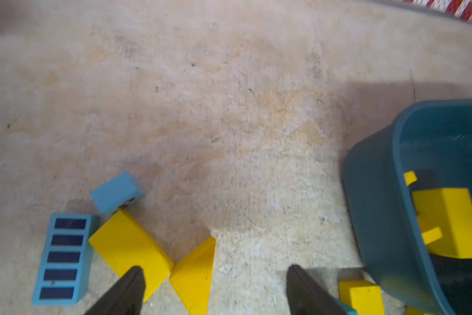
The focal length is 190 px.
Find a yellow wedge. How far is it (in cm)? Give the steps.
Position in the image: (193, 281)
Edge pixels: (169, 279), (210, 285)
Span in pixels = sqrt((210 - 169)**2 + (285 - 279)**2) = 41 px
True span ~ 3.0 cm
Distance from the camera = focal length * true span / span in pixels = 190 * 3.0 / 41 = 13.9 cm
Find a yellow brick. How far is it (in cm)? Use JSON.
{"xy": [128, 249], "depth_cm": 14.4}
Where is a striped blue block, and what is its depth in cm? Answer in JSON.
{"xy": [63, 258], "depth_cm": 13.7}
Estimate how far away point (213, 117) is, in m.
0.195
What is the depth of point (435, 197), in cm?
17.8
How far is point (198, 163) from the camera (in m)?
0.182
